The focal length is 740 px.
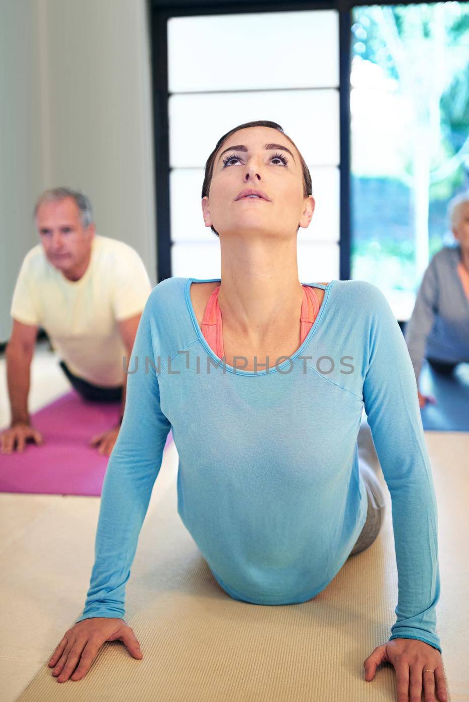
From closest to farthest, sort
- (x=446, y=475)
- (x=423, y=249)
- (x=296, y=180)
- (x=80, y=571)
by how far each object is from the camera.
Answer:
(x=296, y=180) < (x=80, y=571) < (x=446, y=475) < (x=423, y=249)

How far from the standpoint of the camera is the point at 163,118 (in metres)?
4.99

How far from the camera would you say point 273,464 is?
1240 millimetres

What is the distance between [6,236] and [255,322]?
11.5 feet

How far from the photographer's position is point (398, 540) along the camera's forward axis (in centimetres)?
124

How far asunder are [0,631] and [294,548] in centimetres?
59

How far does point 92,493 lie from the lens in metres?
2.14

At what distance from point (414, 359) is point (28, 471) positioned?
1521 millimetres

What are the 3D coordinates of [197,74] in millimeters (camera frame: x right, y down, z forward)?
(-240, -1813, 4897)

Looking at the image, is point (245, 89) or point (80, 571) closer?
point (80, 571)

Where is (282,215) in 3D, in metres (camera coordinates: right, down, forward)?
(0.08, -0.21, 1.17)

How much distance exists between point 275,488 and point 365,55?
6.55 metres

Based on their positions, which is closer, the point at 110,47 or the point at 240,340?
the point at 240,340

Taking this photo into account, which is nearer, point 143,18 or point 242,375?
point 242,375

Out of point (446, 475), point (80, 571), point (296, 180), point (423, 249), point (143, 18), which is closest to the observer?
point (296, 180)

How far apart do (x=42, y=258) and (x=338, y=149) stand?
2733 mm

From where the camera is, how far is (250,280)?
1.23 metres

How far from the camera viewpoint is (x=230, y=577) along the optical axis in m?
1.43

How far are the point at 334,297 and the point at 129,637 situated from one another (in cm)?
69

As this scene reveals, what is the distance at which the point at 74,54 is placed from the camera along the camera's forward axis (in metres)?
4.79

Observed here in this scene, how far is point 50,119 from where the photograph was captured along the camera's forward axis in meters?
4.88

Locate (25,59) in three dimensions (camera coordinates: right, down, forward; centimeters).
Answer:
(-129, -180, 460)

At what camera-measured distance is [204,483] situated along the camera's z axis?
50.9 inches
